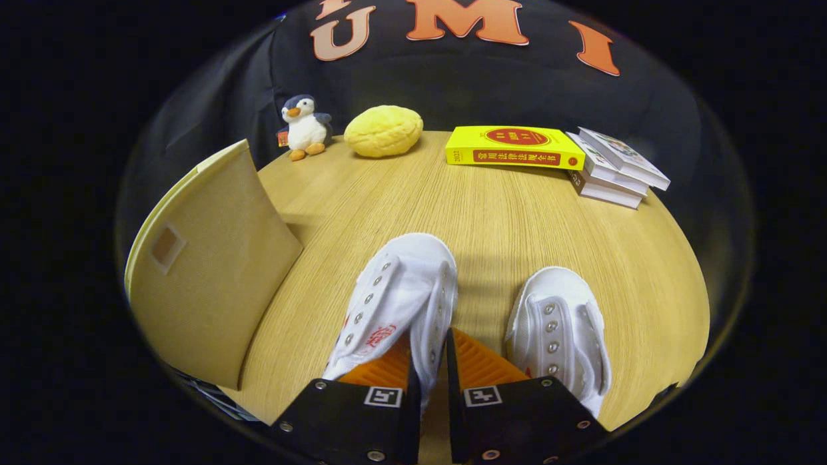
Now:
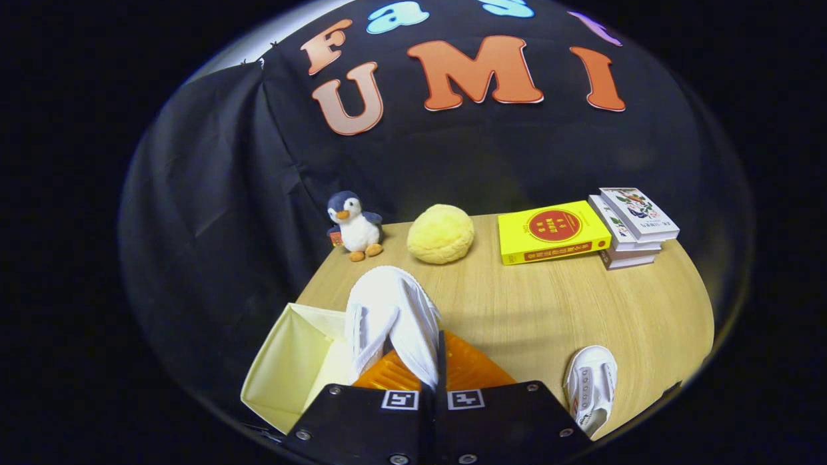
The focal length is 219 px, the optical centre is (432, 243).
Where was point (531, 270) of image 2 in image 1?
[480, 172]
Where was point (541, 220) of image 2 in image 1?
[503, 132]
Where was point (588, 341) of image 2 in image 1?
[550, 263]
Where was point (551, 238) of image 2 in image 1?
[509, 142]
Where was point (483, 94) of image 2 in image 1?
[466, 32]
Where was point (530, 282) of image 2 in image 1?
[476, 182]
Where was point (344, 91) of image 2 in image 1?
[338, 28]
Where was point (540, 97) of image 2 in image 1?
[525, 42]
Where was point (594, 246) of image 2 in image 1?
[562, 162]
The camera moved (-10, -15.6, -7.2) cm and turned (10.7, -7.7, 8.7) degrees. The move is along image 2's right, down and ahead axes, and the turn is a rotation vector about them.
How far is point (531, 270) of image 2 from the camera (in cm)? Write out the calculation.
Match in image 1: (480, 172)
Lens distortion: too large to triangulate
Depth by eye ≈ 43.9 cm
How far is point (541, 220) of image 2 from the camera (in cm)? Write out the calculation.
Match in image 1: (503, 132)
Lens distortion: too large to triangulate
Depth by eye ≈ 49.8 cm
